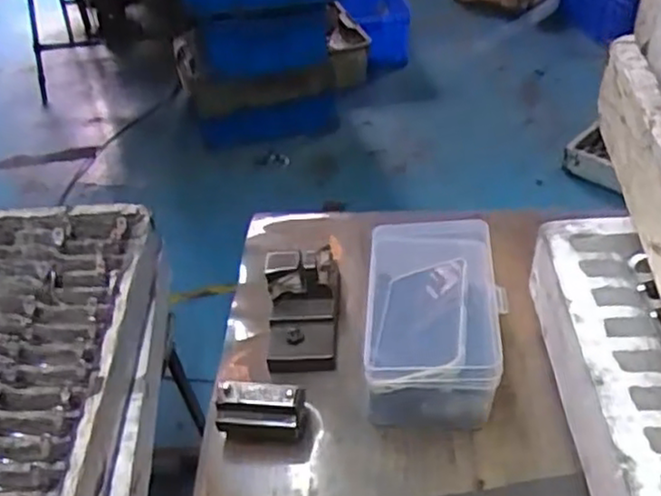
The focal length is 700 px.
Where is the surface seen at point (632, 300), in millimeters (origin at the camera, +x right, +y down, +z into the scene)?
(255, 44, 594)

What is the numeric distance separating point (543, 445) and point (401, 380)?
0.453 feet

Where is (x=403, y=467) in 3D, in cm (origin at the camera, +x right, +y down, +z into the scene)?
(6.0, 18.1, 58.2)

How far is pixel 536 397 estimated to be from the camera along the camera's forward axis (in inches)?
24.54

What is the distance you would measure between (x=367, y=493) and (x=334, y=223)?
34.3cm

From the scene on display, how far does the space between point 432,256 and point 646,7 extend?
0.970 ft

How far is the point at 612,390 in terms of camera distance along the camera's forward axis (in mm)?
516

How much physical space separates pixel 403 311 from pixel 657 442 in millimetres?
270

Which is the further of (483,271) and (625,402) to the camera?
(483,271)

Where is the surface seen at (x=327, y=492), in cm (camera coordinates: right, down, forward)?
(-0.3, 19.8, 57.0)

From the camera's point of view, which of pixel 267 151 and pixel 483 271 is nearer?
pixel 483 271

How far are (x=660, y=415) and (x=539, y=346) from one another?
0.166 metres

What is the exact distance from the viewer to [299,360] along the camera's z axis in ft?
2.141

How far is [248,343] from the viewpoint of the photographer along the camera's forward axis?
681mm

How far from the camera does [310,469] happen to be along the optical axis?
58.2 cm

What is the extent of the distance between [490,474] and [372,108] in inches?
86.23

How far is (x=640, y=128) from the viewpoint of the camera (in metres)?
0.550

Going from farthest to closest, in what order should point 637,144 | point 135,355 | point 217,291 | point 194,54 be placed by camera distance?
point 194,54
point 217,291
point 135,355
point 637,144

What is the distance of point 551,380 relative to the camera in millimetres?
634

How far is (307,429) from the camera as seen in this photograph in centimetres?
61.1

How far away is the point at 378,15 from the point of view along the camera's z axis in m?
2.543

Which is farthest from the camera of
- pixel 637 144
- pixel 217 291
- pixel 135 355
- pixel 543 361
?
pixel 217 291

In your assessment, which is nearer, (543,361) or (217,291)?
(543,361)
